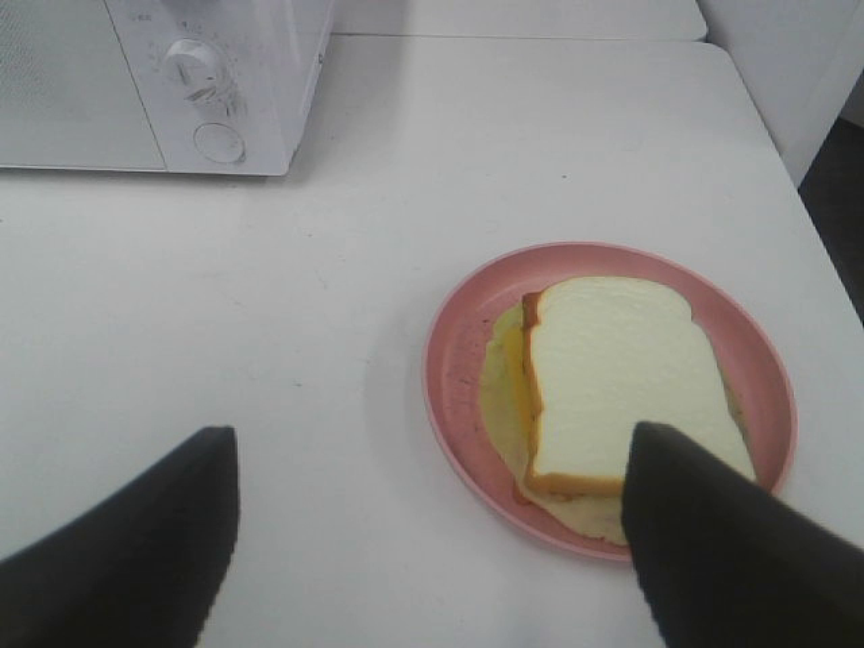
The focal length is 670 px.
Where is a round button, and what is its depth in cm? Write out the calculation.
Position in the image: (220, 142)
Opposite edges: (195, 143), (243, 143)
Apparent size = 243 - 195 = 48 px
Actual size ~ 3.6 cm
Distance from the camera = focal length * actual size / apparent size = 670 * 3.6 / 48 = 50.2 cm
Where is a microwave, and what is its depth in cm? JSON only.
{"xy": [176, 87], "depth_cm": 44.5}
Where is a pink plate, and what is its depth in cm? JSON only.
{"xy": [461, 334], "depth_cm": 42.9}
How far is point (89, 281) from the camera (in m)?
0.469
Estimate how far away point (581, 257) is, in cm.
45.5
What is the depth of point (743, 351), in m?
0.410
